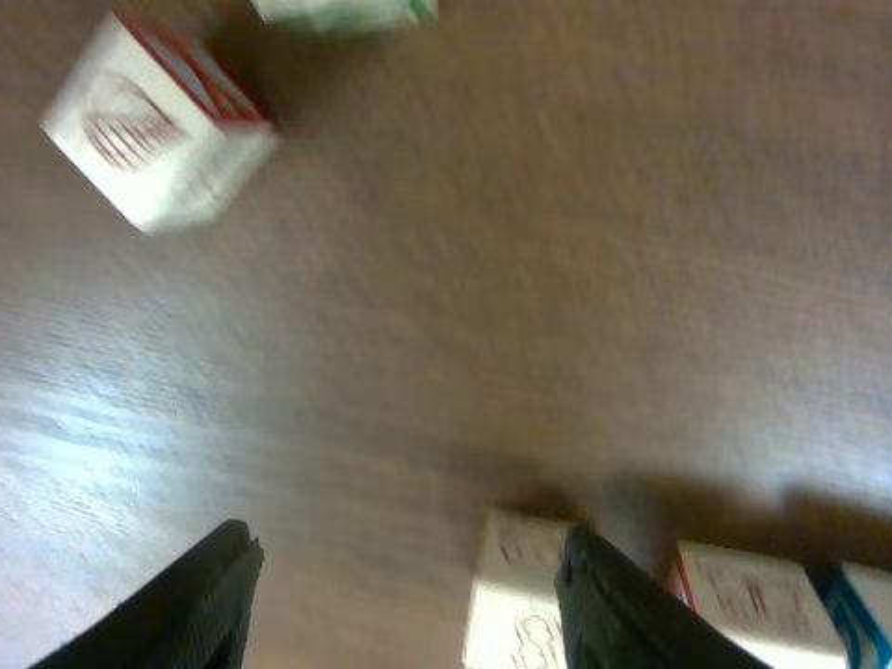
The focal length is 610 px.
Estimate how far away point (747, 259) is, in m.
0.13
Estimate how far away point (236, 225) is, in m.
0.16
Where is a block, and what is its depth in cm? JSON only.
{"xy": [155, 123], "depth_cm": 12.1}
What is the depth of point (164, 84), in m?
0.12
